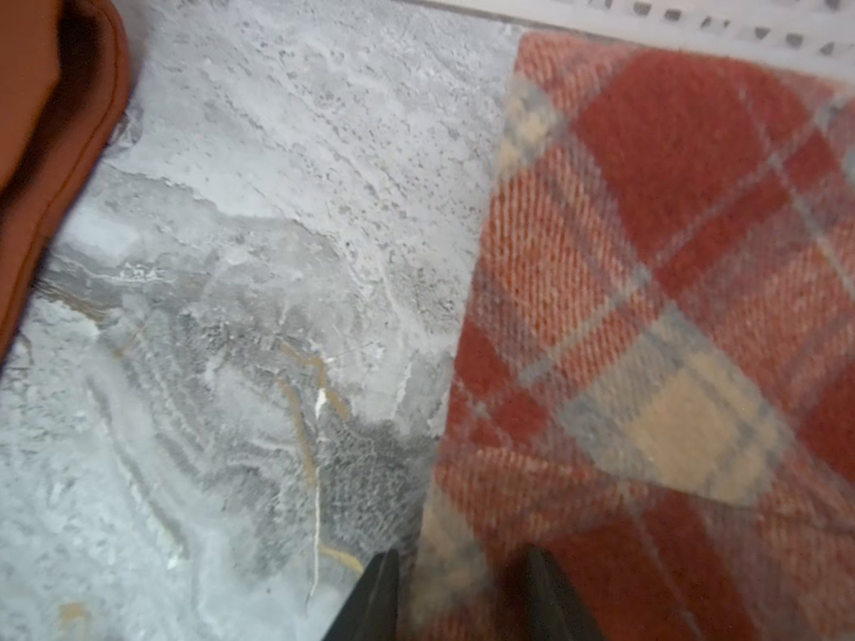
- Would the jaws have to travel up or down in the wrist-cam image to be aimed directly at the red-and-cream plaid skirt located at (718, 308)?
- up
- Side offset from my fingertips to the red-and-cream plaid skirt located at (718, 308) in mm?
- right 65 mm
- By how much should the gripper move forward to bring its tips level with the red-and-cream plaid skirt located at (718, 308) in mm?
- 36 mm
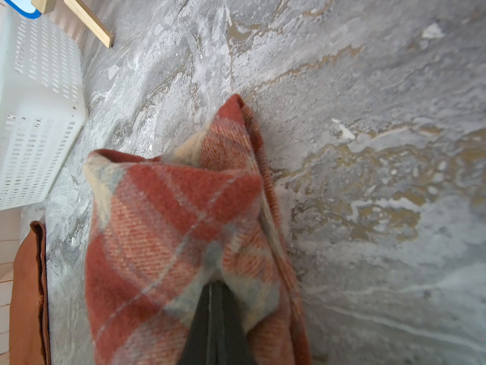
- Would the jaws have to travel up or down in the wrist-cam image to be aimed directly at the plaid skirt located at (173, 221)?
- up
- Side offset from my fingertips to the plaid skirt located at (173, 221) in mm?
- left 21 mm
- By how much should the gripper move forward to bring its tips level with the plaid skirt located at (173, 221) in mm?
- 11 mm
